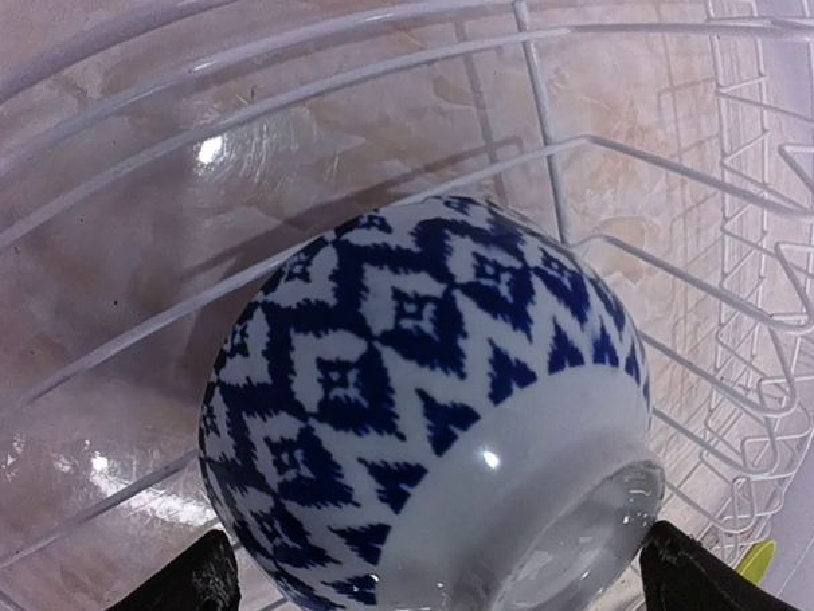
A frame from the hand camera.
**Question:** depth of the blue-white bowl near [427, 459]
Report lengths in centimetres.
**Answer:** 6.8 centimetres.

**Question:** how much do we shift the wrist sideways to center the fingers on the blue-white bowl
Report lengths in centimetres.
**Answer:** Left: 0.2 centimetres.

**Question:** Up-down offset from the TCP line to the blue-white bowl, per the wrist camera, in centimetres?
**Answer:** Up: 3.9 centimetres.

